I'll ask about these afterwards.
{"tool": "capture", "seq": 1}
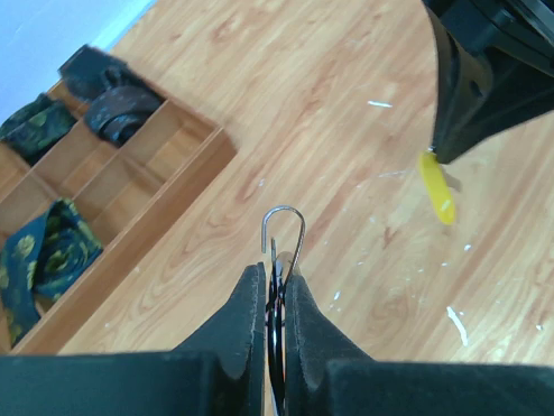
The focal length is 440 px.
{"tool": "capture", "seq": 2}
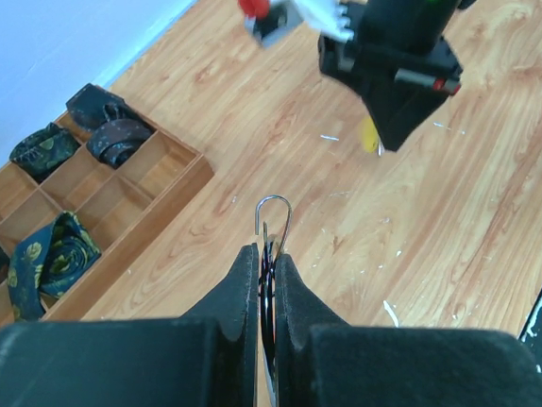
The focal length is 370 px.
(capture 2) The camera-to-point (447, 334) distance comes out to 3 centimeters.
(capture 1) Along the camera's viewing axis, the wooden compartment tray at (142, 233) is 46 centimeters out.
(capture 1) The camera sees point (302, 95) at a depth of 52 centimeters.
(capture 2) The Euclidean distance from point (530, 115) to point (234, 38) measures 47 centimeters.
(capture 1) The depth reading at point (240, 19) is 61 centimeters.
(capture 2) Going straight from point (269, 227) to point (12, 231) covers 36 centimeters.
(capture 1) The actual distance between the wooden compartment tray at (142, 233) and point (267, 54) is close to 28 centimeters.
